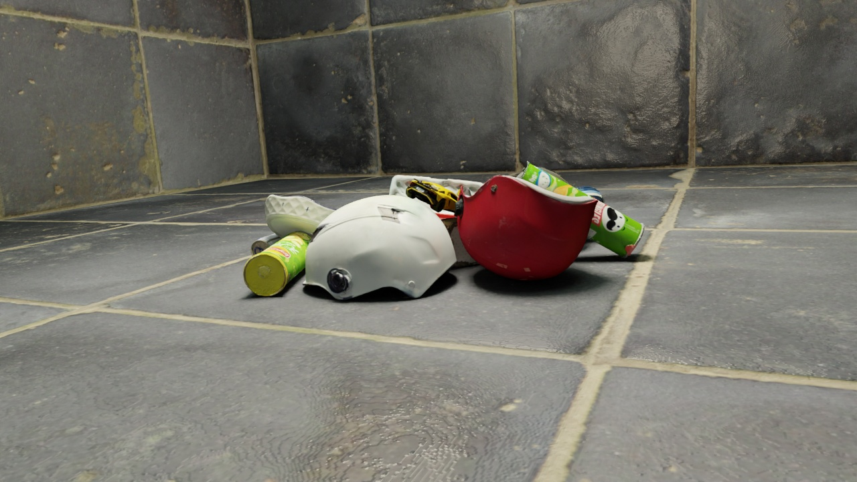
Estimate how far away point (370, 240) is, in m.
0.937
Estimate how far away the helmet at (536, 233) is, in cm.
98.9
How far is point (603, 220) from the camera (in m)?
1.055
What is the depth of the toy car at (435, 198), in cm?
106.9
